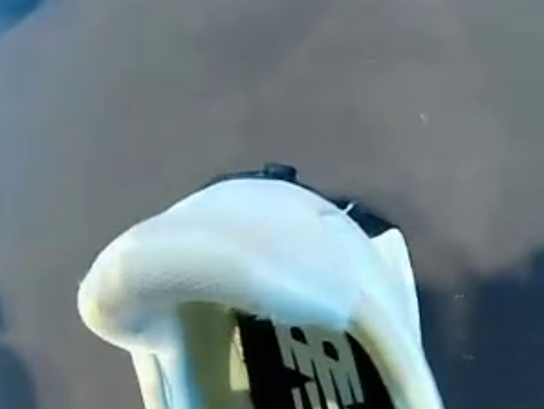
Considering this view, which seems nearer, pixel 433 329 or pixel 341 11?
pixel 433 329

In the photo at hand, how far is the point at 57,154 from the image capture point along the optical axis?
0.215 metres

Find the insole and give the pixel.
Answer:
[317, 371]

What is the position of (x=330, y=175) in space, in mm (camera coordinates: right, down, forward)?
(26, -14, 174)

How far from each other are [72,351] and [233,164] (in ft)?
0.453

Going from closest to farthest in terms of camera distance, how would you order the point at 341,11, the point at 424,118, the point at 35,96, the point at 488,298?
the point at 488,298, the point at 424,118, the point at 341,11, the point at 35,96

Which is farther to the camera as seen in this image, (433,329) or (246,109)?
(246,109)

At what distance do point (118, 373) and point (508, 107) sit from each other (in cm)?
24.2

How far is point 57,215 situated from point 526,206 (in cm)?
25.0

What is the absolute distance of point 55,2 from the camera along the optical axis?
0.250 m

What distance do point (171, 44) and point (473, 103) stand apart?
166mm

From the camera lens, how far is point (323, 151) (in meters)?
0.177

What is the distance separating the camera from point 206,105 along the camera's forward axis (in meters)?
0.195

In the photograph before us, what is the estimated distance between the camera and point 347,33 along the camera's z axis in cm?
18.7

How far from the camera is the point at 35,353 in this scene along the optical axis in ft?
0.641

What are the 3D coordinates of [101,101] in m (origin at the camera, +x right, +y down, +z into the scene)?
(-0.102, -0.065, 0.213)

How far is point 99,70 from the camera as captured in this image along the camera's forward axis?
219mm

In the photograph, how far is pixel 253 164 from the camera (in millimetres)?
184
